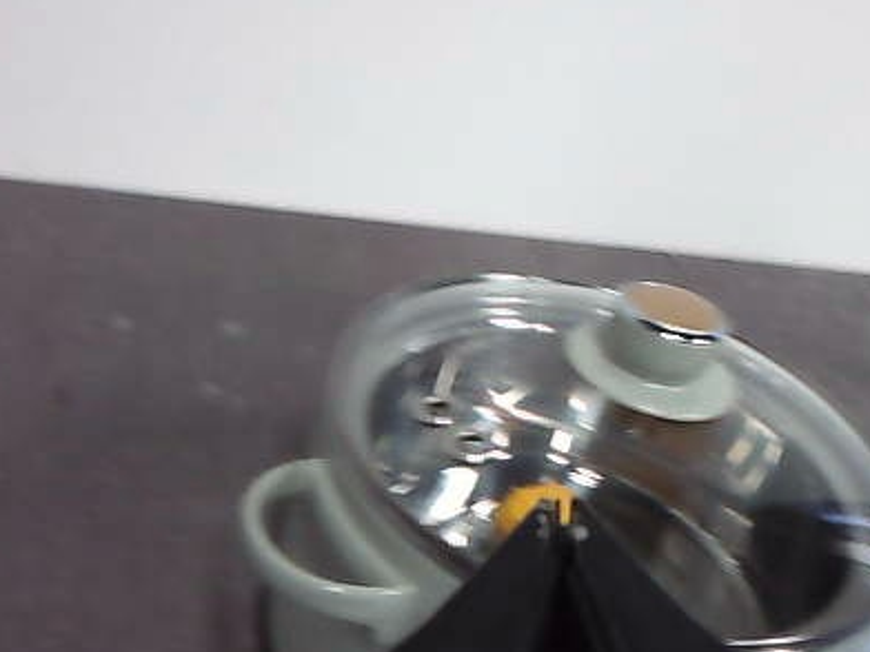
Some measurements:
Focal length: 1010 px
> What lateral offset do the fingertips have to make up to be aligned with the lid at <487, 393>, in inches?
Left: 1.3 inches
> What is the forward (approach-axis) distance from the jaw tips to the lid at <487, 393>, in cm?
Around 29.8 centimeters
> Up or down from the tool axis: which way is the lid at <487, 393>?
Down
